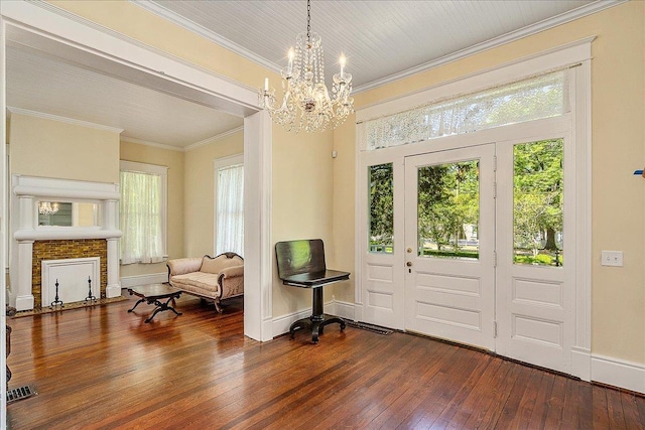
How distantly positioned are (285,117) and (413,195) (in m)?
1.92

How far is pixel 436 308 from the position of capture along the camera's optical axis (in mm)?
3695

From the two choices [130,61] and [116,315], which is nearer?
[130,61]

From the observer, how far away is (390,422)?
219 cm

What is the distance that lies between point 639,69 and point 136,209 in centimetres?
776

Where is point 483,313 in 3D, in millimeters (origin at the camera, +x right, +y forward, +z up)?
(1672, 3367, -1027)

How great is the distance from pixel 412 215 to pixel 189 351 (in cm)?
291

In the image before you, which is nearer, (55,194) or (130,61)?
(130,61)

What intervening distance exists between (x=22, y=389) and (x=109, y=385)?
65 cm

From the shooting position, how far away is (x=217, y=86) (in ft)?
10.5

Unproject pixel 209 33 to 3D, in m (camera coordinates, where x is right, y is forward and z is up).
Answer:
(-1.08, 3.09, 1.73)

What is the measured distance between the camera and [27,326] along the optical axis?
4.23 m

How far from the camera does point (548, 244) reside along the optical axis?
302 cm

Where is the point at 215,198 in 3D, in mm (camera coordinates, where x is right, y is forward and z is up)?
(-2201, 6637, 331)

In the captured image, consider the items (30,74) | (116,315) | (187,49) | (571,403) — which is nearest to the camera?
(571,403)

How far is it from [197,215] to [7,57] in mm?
4129

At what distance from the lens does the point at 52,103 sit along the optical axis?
4734mm

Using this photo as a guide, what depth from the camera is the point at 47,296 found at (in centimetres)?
520

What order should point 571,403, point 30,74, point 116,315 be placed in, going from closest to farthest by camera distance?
point 571,403 < point 30,74 < point 116,315

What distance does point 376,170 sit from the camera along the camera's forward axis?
13.9ft

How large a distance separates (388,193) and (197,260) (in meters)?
4.03

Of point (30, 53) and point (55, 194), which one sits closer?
point (30, 53)

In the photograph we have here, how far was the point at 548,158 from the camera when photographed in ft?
9.88
